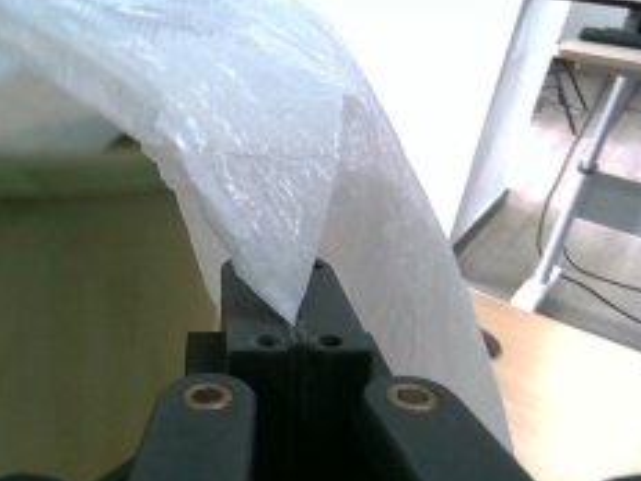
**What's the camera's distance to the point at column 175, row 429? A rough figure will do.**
About 63 mm.

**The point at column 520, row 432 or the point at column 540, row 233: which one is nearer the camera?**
The point at column 520, row 432.

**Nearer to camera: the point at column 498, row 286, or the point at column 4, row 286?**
The point at column 4, row 286.

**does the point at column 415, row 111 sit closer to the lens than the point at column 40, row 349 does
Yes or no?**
No.

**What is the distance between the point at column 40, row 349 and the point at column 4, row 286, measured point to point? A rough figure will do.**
About 29 mm.

